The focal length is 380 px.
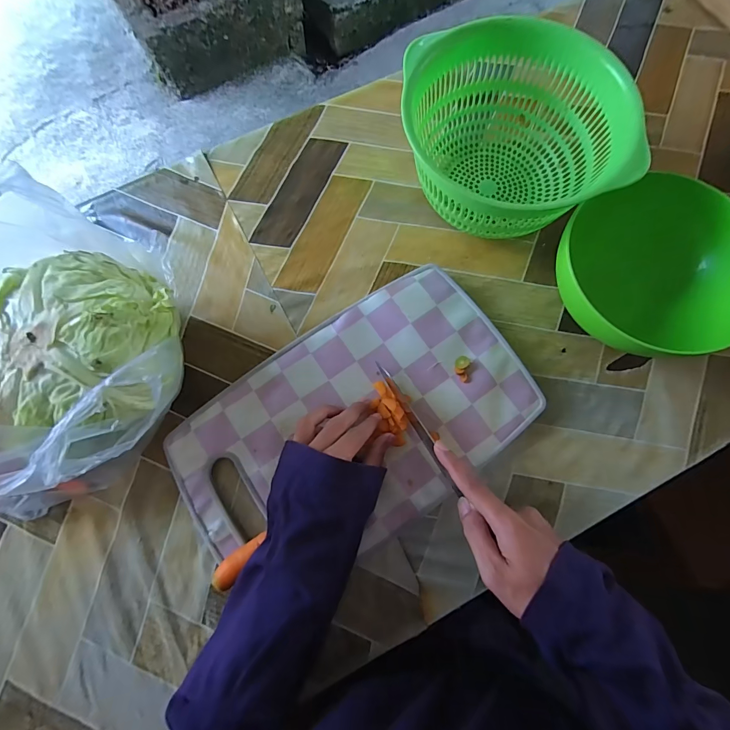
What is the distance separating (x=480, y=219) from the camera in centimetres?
36.8

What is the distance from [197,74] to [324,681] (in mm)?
2128

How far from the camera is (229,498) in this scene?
38.8 centimetres

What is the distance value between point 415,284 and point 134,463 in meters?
0.35

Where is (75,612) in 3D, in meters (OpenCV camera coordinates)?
(-0.272, 0.232, 0.371)

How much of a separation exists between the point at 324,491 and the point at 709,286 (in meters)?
0.42

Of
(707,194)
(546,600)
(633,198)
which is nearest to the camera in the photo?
(546,600)

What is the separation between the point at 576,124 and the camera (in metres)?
0.40

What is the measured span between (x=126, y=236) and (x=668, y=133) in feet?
2.26

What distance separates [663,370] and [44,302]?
604 mm

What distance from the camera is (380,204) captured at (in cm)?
46.2

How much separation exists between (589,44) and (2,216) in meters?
0.59

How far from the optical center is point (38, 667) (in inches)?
14.27

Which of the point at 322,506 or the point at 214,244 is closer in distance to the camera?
the point at 322,506

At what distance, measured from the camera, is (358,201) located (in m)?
0.46

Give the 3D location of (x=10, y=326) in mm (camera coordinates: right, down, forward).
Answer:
(-303, -33, 332)

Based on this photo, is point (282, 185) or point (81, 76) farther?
point (81, 76)

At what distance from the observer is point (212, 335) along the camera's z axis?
430 mm

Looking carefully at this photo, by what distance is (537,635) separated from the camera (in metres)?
0.28

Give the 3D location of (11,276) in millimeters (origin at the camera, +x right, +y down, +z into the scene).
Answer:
(-319, -80, 349)

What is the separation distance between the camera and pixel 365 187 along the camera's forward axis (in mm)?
466

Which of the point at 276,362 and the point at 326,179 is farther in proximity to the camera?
the point at 326,179

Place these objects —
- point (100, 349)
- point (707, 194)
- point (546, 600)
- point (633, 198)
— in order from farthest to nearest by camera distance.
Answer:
point (633, 198) > point (707, 194) > point (100, 349) > point (546, 600)
